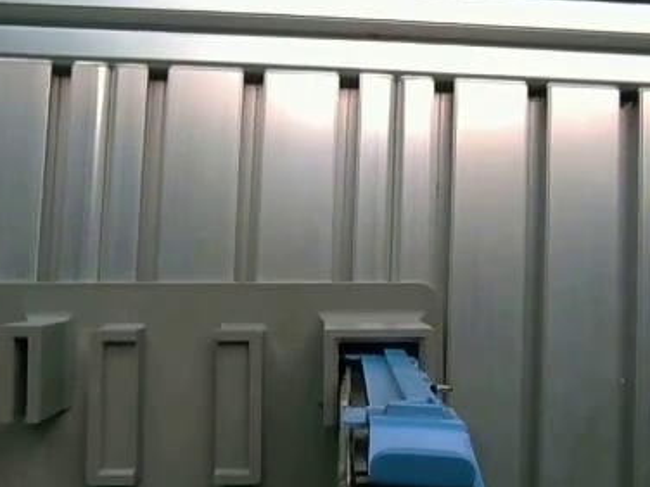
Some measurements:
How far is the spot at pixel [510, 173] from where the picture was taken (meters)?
Approximately 0.282 m.

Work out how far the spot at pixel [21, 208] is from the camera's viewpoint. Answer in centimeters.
Maybe 28.1 cm.

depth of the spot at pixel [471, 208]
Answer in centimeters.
I'd say 28.2 cm.

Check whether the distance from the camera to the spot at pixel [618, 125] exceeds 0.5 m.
No.

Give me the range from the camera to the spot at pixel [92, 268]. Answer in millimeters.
Approximately 280 mm.

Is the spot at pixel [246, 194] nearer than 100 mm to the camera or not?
No.

